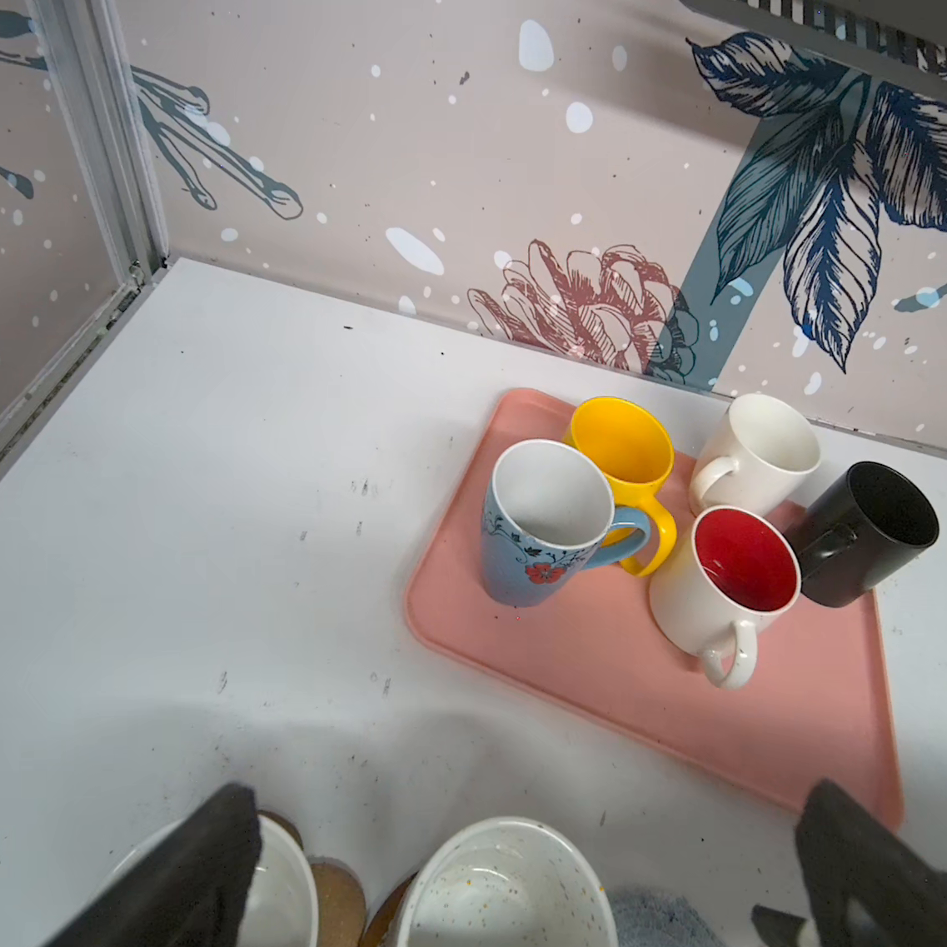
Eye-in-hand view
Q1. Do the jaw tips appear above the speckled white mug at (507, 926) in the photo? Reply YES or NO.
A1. YES

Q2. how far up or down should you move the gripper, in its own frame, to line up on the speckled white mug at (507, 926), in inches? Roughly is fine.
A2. Down 9 in

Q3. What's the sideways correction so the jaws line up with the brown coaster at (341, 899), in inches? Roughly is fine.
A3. Left 4 in

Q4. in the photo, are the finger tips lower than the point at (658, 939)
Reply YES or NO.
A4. NO

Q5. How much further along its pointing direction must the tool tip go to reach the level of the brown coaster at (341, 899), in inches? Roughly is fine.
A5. ~4 in

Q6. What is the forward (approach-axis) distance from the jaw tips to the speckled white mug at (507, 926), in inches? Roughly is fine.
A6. ~4 in

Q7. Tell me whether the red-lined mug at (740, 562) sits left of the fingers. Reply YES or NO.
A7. NO

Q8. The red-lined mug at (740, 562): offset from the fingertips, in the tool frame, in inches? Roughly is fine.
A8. Right 7 in, down 6 in and forward 12 in

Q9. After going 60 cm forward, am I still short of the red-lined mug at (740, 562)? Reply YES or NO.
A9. NO

